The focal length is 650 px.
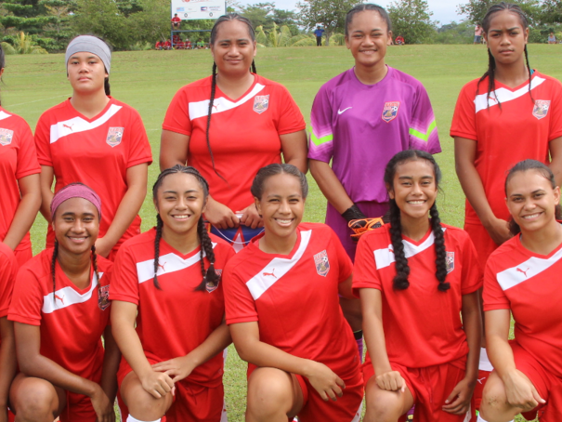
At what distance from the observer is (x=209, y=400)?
305 cm

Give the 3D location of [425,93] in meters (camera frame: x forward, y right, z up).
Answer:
(3.55, 0.79, 0.64)

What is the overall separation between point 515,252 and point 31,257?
7.90 ft

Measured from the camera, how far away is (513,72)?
3.43 metres

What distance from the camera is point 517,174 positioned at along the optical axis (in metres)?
2.92

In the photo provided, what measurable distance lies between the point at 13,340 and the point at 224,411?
1057 mm

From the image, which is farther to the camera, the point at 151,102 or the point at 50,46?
the point at 50,46

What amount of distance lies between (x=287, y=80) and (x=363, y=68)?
21782 mm

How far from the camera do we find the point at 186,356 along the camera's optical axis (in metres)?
2.95

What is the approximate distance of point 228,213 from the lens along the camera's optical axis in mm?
3344

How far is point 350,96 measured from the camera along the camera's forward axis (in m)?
3.45

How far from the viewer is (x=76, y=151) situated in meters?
3.31

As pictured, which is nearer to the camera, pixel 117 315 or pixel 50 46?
pixel 117 315

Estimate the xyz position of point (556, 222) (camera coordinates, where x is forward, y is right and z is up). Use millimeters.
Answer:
(2959, 1233, -52)

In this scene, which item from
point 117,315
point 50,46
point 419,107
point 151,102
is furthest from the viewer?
point 50,46

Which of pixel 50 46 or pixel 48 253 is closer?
pixel 48 253

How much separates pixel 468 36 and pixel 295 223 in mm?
66583

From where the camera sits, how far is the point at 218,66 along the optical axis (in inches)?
136

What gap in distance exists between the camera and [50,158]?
11.2ft

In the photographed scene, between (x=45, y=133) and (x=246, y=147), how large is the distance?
3.53ft

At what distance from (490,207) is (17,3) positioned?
51.5 metres

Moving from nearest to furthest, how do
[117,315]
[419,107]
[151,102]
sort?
[117,315] < [419,107] < [151,102]

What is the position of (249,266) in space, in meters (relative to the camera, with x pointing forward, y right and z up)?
(3.02, -0.15, -0.26)
